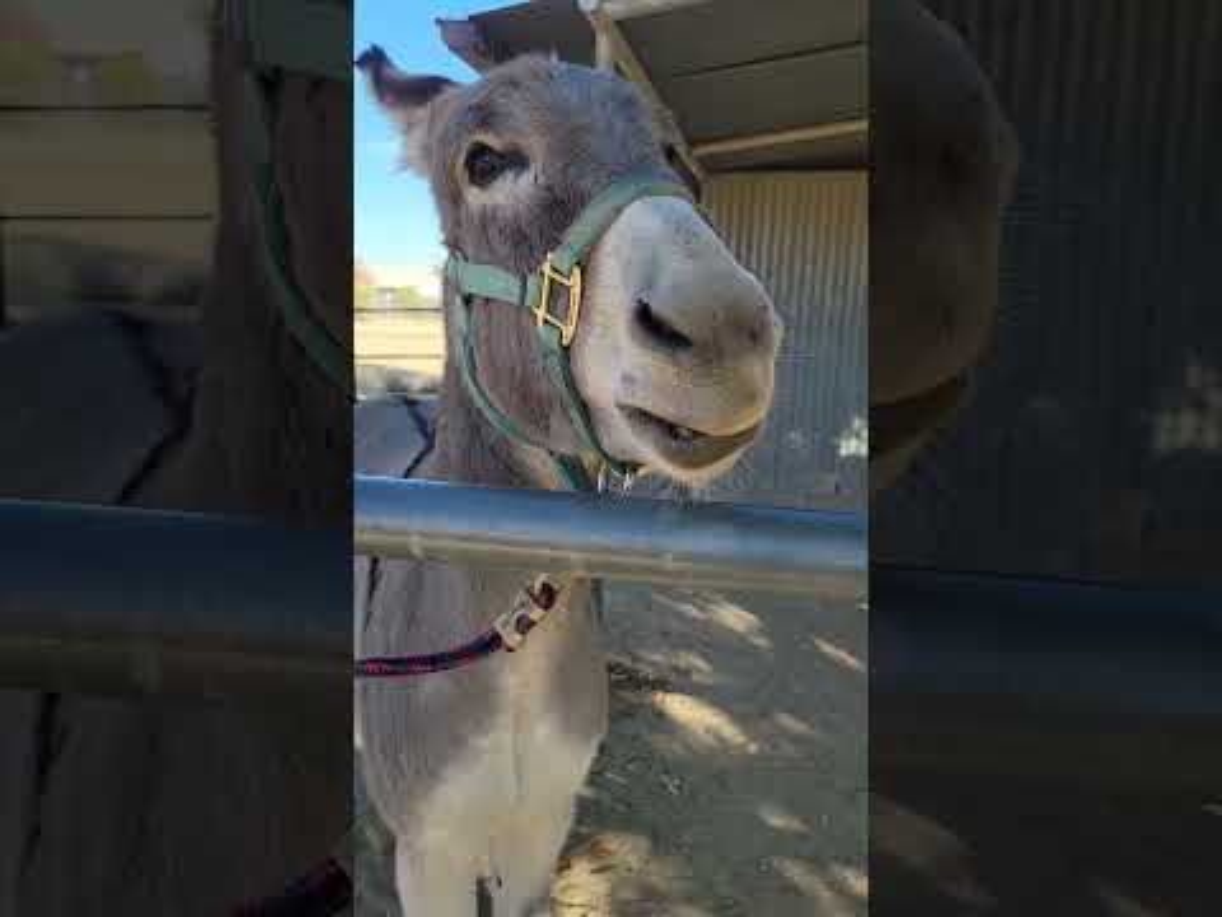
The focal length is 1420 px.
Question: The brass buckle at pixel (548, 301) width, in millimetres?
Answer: 37mm

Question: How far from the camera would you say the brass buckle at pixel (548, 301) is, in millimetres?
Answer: 1138mm

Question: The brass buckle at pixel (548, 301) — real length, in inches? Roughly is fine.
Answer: 3in

